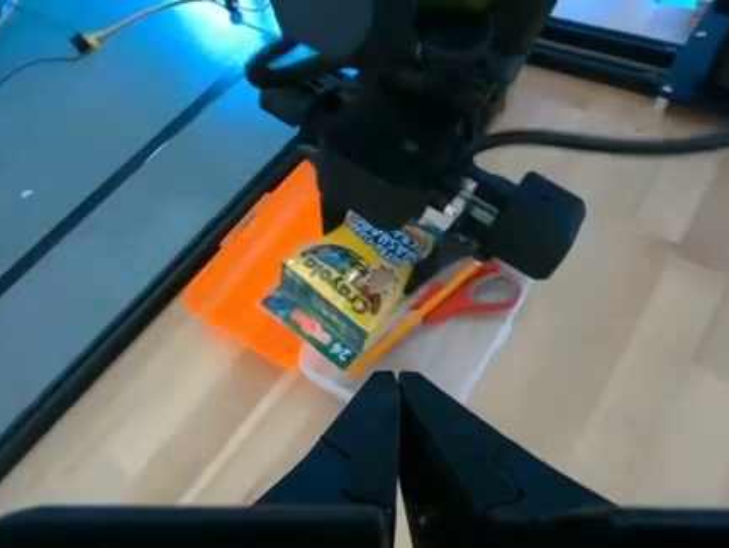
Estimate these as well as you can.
Q: If a right-to-left scan line sweeps across the photo, does it pass the gripper after or before the red-handled scissors?
A: After.
Q: The red-handled scissors would fall on which page of a book spread, right or left, if the image is printed mirrored?
A: Left.
